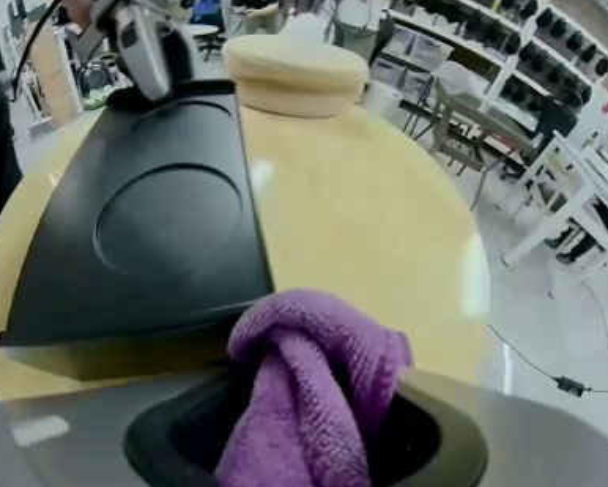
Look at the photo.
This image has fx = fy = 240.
In the actual world, the spot at (385, 158) is how far from the spot at (341, 191), in inches? Roughly is fine. Roughly 4 in
what depth is the spot at (422, 287) at
[inches] Roughly is fine. Roughly 8 in
Check: the spot at (385, 158) nearer than 30 in to camera? Yes
What is the true 3D distance from the spot at (326, 267) to the spot at (307, 205), in inches? Roughly is fine. Roughly 3 in
Guess how far the spot at (139, 252) is from the lens. [inches] Roughly is fine. Roughly 4 in
Where along the depth axis is the spot at (341, 191), counting from the camera, in inches? Roughly is fine. Roughly 10 in
The spot at (509, 82) closer than 40 in to the lens? No
